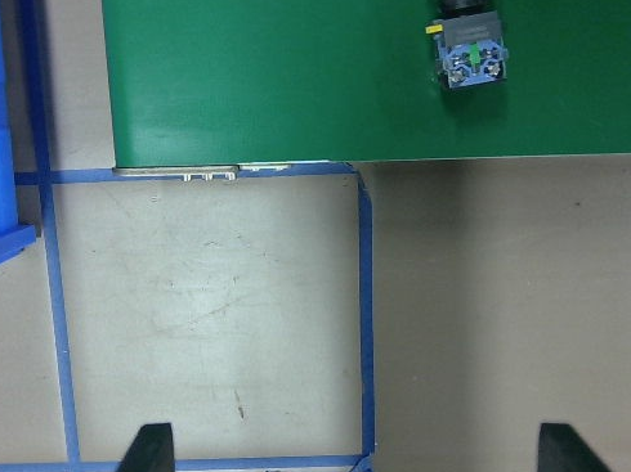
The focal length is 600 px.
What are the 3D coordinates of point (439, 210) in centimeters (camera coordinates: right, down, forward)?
(9.4, -2.0, 45.2)

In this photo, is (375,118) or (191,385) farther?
(191,385)

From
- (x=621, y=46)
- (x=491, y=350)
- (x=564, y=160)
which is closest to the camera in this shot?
(x=621, y=46)

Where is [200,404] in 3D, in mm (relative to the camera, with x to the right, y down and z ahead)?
(-92, 135, 483)

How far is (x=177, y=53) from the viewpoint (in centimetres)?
36.4

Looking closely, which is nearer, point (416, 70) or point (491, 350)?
point (416, 70)

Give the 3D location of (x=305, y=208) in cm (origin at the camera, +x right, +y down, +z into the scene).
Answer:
(-0.7, -2.1, 45.2)

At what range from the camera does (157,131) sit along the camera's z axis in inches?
14.66

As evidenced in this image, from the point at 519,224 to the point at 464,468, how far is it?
0.206 meters

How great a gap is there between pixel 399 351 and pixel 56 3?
364mm

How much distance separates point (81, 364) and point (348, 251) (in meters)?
0.230

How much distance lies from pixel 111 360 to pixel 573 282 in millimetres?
367

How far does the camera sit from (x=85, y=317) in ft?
1.537

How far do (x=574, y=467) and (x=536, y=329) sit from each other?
366 millimetres

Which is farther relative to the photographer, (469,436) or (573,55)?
(469,436)

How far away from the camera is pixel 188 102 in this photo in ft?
1.211

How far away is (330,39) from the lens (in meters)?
0.362

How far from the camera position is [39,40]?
1.401ft

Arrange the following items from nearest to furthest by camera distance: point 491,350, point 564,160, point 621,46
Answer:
point 621,46 < point 564,160 < point 491,350

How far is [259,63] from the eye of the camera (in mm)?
365

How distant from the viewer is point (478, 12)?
0.342 meters

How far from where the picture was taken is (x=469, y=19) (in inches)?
13.33

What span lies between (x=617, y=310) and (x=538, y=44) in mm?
228
